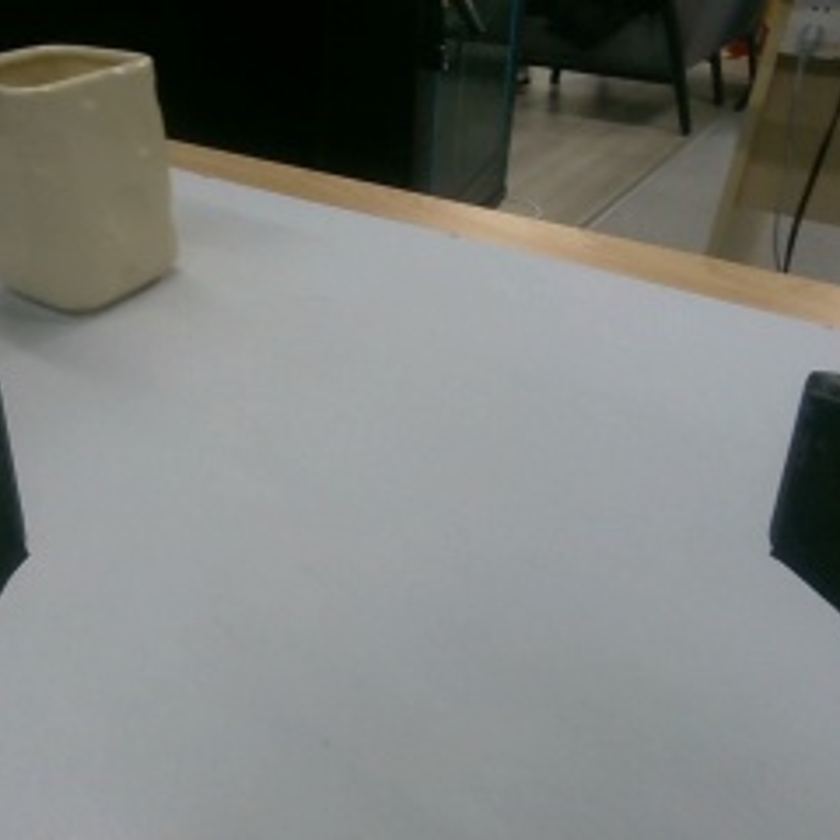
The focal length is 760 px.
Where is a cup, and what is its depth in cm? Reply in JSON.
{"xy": [47, 110], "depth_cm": 31.7}
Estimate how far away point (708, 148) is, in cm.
281.8
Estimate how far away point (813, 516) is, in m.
0.080
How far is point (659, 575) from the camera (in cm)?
23.6
